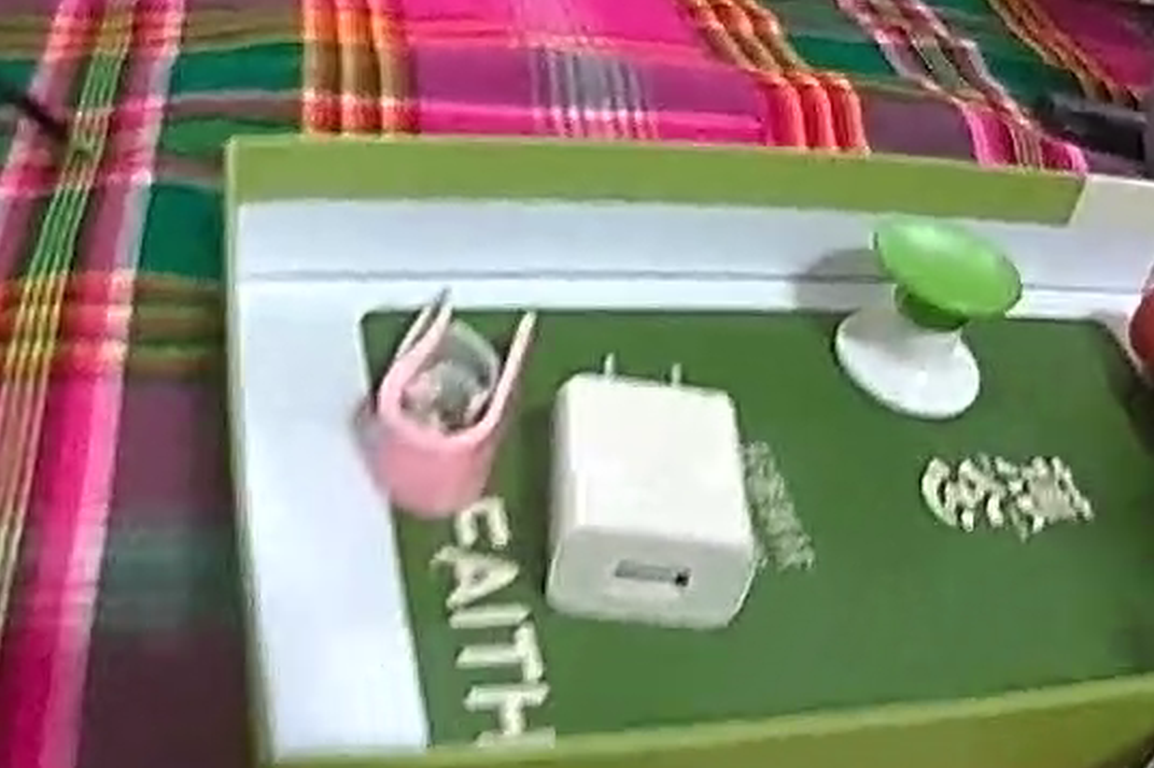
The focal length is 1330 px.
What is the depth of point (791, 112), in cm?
35.5
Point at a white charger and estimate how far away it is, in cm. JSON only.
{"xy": [651, 500], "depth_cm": 21.5}
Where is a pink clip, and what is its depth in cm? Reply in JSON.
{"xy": [435, 414], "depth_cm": 23.4}
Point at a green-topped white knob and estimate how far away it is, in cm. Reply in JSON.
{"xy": [931, 317], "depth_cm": 26.1}
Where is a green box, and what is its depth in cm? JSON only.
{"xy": [799, 760], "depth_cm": 17.4}
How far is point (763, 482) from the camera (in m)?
0.250
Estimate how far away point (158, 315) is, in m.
0.264
